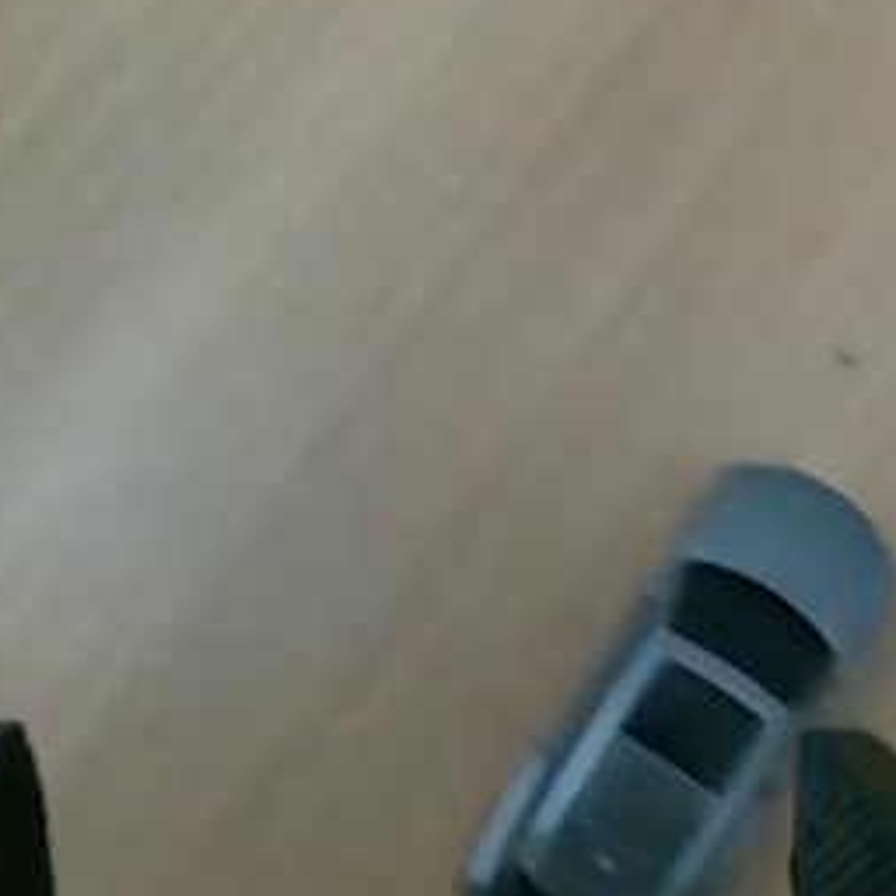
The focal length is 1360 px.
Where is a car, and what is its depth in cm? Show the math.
Location: (621, 827)
Opposite edges: (593, 673), (774, 793)
Apparent span = √((774 - 593)² + (793 - 673)²) = 217 px
True span ≈ 2.4 cm
Depth = focal length · true span / apparent span = 1360 · 2.4 / 217 = 15.0 cm
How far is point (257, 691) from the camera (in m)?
0.173
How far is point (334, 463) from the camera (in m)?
0.183
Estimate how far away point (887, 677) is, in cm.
17.5
